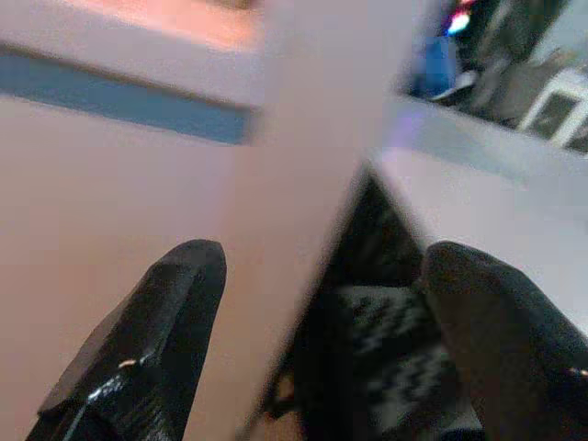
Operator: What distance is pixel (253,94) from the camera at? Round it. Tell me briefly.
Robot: Pixel (253,94) lies at roughly 25 centimetres from the camera.
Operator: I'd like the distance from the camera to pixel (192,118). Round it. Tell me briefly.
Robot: The camera sees pixel (192,118) at a depth of 26 centimetres.
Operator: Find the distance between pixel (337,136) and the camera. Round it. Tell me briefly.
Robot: From where the picture was taken, pixel (337,136) is about 27 centimetres away.
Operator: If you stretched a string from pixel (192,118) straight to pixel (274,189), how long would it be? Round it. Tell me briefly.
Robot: The 3D distance between pixel (192,118) and pixel (274,189) comes to 8 centimetres.
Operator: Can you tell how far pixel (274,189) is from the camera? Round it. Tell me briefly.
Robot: From where the picture was taken, pixel (274,189) is about 29 centimetres away.
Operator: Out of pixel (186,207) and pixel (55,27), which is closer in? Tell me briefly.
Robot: Pixel (186,207) and pixel (55,27) differ in depth, and the closer of them is pixel (55,27).
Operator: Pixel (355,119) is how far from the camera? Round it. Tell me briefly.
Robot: Pixel (355,119) appears at a camera distance of 26 centimetres.
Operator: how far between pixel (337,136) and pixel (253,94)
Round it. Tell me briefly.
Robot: The direct distance between pixel (337,136) and pixel (253,94) works out to 7 centimetres.
